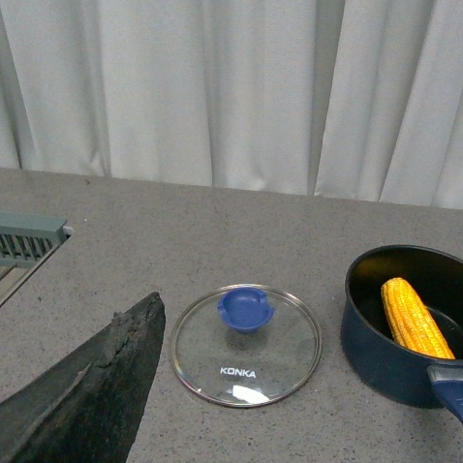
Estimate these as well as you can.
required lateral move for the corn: right
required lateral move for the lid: left
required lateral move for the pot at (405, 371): right
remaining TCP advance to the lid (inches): 9
